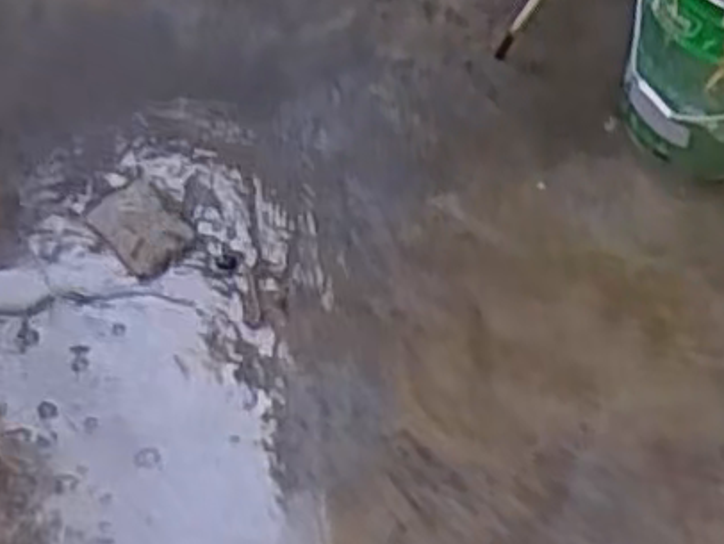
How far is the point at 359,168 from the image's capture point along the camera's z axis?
5.621 ft

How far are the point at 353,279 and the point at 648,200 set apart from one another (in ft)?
1.435

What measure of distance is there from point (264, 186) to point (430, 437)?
0.431m

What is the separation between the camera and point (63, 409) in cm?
144.7

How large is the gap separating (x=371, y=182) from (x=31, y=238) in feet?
1.475

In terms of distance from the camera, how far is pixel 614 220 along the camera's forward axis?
1666mm

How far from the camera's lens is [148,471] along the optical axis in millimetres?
1418

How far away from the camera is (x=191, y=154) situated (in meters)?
1.642

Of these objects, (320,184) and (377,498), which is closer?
(377,498)

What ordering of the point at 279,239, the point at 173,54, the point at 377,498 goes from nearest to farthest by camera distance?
the point at 377,498, the point at 279,239, the point at 173,54

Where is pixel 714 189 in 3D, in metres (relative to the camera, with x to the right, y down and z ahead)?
(0.497, -0.114, 1.653)

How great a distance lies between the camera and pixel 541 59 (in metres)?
1.749

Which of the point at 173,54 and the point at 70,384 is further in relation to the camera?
the point at 173,54

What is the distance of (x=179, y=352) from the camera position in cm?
151.1

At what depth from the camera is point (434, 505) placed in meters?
1.394

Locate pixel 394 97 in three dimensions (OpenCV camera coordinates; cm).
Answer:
(4.9, -25.8, 176.0)

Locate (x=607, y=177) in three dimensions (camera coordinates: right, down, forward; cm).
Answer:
(35.1, -13.5, 169.2)

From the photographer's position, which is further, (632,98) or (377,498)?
(632,98)

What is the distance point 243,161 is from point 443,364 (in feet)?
1.339

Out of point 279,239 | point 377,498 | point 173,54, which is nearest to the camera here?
point 377,498

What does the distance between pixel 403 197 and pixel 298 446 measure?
375mm

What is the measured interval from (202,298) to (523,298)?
407 mm

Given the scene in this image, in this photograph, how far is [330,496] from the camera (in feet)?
4.649
